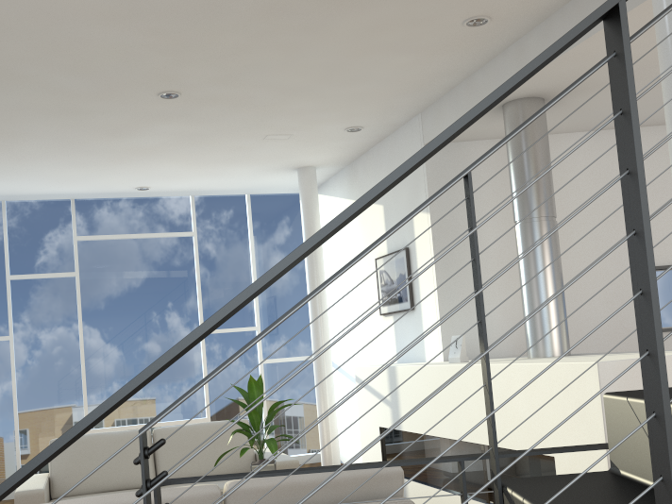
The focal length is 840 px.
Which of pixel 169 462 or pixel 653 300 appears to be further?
pixel 169 462

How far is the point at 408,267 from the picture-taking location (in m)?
5.55

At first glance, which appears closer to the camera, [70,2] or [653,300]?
[653,300]

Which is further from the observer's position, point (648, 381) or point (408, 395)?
point (408, 395)

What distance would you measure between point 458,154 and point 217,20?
2.15m

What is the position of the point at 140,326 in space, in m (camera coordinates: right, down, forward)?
(-1.66, 0.63, 7.01)

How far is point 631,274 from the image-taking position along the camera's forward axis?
3.13 feet

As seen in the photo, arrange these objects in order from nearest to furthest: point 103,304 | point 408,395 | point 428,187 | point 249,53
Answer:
point 249,53 → point 408,395 → point 428,187 → point 103,304

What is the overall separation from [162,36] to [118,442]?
2645 millimetres

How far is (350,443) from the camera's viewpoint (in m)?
6.85

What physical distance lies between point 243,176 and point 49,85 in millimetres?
2582

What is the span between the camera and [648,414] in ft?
3.05

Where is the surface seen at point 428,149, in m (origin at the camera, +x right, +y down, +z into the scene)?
(0.10, -0.11, 0.91)

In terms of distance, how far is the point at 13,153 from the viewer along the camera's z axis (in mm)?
5375

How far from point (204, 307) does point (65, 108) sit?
2941 millimetres

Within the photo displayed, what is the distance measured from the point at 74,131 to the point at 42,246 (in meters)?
2.13

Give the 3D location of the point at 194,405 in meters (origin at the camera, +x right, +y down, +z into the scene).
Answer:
(-1.21, 1.31, 7.05)

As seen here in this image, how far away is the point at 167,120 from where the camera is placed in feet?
16.3

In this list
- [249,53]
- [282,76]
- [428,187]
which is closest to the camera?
[249,53]

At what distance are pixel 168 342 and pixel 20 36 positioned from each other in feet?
12.8

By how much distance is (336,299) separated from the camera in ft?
23.1

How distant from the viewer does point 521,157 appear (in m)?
4.44

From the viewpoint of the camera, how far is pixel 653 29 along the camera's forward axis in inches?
143
